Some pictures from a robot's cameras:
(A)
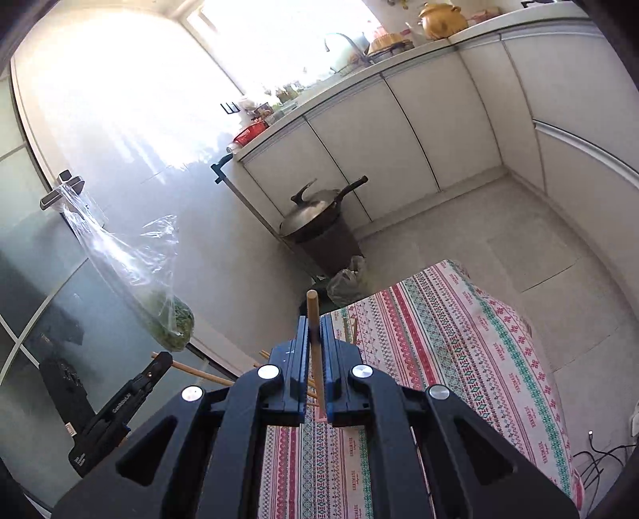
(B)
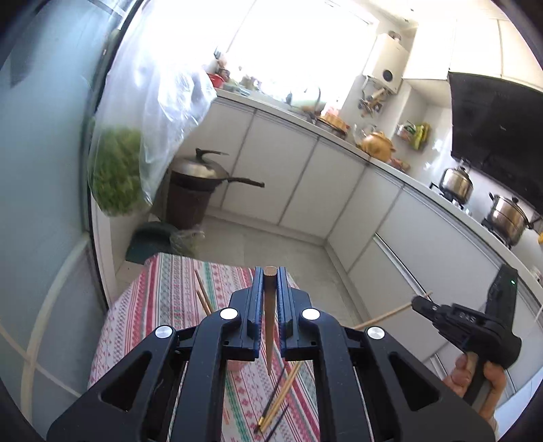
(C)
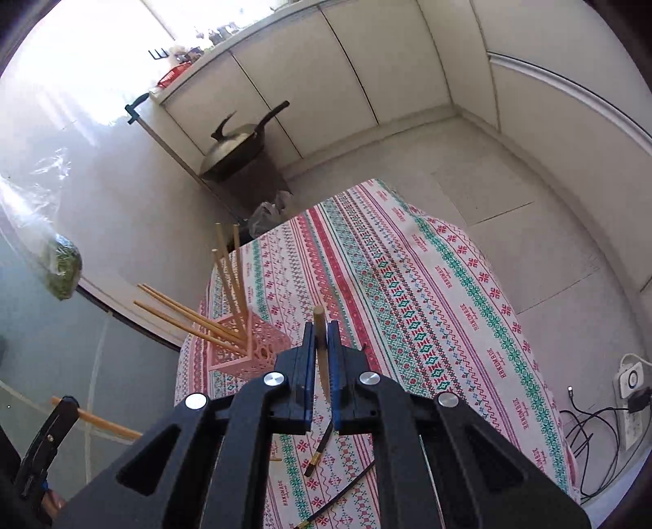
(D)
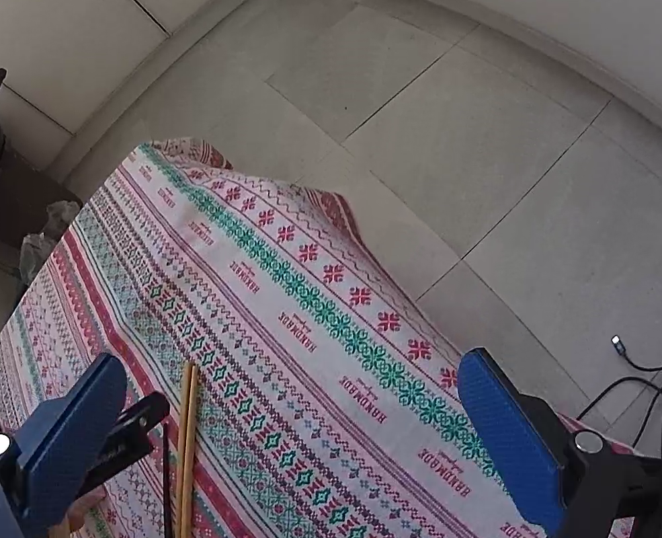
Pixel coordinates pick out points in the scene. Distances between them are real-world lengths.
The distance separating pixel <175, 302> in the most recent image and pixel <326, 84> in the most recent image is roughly 578 millimetres.
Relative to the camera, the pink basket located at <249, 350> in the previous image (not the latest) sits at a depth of 272 millimetres.
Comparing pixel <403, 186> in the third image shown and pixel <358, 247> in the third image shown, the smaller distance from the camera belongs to pixel <358, 247> in the third image shown.
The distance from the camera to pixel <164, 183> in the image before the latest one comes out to 764 millimetres.
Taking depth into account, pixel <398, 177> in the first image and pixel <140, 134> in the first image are 1120 millimetres apart.
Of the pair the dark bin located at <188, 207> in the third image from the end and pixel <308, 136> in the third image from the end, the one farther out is pixel <308, 136> in the third image from the end.
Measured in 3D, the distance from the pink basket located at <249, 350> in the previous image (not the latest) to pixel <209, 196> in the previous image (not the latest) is 951 millimetres.
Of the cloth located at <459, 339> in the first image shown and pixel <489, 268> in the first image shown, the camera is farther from pixel <489, 268> in the first image shown.
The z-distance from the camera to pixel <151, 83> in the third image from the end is 162 millimetres.
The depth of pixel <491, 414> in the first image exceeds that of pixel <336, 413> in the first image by 192 millimetres.
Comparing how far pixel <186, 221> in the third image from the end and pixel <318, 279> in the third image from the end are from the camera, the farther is pixel <318, 279> in the third image from the end.
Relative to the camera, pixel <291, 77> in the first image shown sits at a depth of 1297 millimetres.
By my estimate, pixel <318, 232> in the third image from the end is 1509 millimetres from the camera.
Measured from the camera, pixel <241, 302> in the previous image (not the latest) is 298 millimetres away.
